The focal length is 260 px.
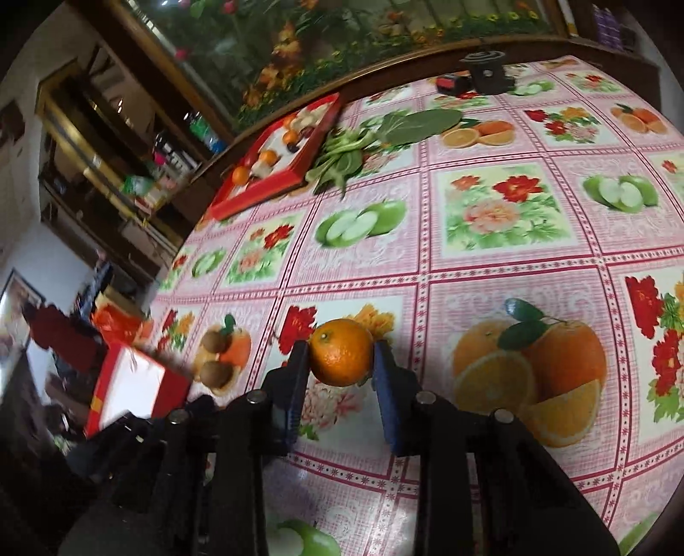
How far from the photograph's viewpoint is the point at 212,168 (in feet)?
4.135

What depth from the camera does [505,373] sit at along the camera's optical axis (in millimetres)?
106

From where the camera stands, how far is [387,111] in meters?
0.358

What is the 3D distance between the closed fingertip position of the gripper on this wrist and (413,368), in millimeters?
41

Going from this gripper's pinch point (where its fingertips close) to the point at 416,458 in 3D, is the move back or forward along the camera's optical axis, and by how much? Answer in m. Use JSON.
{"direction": "back", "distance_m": 0.025}

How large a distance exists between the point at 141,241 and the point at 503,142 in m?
4.766

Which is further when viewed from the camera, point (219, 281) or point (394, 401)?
point (219, 281)

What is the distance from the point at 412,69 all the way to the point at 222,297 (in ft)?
3.584

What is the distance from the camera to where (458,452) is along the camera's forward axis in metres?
0.053

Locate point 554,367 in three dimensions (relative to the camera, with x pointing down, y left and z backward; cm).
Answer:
(4.2, -10.6, -9.2)

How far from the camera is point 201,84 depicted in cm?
96.4

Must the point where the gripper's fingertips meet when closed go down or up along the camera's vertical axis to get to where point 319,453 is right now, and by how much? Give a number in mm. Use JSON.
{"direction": "down", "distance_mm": 62}

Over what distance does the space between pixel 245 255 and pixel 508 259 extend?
0.269 metres

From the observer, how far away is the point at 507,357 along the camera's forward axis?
0.110 meters

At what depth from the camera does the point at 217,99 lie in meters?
1.061

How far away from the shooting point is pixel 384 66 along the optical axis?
31.16 inches

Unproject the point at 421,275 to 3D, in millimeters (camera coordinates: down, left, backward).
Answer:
(-4, -53, -164)

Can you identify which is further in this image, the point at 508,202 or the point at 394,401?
the point at 508,202

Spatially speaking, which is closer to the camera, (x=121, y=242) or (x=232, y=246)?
(x=232, y=246)

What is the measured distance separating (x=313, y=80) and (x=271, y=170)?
91.3 centimetres

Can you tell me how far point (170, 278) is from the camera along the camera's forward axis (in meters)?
0.387

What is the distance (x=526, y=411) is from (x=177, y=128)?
5.719 feet

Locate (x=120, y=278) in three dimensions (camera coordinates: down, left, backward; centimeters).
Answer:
(-5.8, 313.4, -282.4)

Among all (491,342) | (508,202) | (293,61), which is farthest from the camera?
(293,61)

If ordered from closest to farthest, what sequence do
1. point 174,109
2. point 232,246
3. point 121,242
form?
point 232,246 → point 174,109 → point 121,242

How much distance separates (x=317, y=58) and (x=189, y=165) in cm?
109.6

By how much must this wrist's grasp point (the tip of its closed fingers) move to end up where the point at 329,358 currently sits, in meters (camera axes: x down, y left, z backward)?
(-0.003, 0.005, 0.016)
